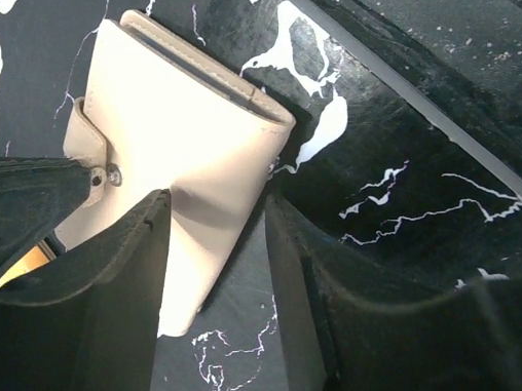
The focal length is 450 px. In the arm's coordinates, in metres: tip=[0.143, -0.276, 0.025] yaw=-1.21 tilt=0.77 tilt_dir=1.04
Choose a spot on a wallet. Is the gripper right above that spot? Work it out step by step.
Wallet: pixel (178, 129)
Going straight down, the gripper lands at: (215, 202)
Offset right in the picture ≈ -0.012 m
Offset up in the picture ≈ 0.024 m
Picture right, in the arm's axes = (cos(yaw), sin(yaw)) = (cos(-1.21), sin(-1.21)) = (0.353, -0.936)
Picture up, in the arm's axes = (-sin(yaw), cos(yaw)) = (0.936, 0.353)
Move = offset right × picture right + offset up × picture up = -0.012 × (0.353, -0.936) + 0.024 × (0.936, 0.353) = (0.018, 0.020) m
New position = tip + move = (0.143, -0.276) + (0.018, 0.020) = (0.161, -0.256) m
Length of the move = √(0.018² + 0.020²) = 0.027 m
Lined up (within 0.02 m)? 0.027 ≥ 0.02, so no
